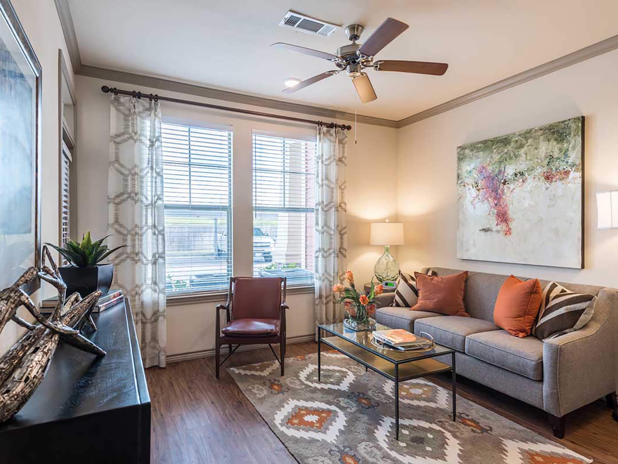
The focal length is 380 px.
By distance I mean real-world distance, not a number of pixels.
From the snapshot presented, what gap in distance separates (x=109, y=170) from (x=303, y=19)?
222 cm

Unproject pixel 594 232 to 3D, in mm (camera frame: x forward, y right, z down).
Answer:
(3029, 2297, 6)

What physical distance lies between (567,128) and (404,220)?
2.23 m

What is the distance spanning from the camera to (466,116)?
4.17 metres

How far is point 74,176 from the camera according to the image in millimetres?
3458

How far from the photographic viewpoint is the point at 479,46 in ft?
9.86

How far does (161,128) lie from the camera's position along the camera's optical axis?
3.79 meters

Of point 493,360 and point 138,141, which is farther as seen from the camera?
point 138,141

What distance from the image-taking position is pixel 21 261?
4.35 ft

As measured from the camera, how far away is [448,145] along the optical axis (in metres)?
4.38

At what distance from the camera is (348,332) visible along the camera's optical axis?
3.12 meters

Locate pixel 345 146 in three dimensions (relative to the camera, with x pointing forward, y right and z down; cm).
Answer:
(471, 46, -105)

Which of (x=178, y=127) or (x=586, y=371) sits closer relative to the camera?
(x=586, y=371)

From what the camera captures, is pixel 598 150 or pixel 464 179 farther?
pixel 464 179

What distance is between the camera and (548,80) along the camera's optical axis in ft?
11.0

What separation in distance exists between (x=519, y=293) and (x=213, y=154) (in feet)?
10.5

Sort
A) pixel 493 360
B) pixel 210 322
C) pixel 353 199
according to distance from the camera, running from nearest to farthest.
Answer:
pixel 493 360, pixel 210 322, pixel 353 199

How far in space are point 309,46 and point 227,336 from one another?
254 cm

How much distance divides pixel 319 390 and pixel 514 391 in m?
1.45

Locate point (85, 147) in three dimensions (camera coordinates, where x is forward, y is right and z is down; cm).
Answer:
(352, -203, -77)

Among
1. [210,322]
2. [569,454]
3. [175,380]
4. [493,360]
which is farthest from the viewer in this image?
[210,322]

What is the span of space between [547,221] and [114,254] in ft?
12.9

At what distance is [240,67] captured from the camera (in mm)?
3480
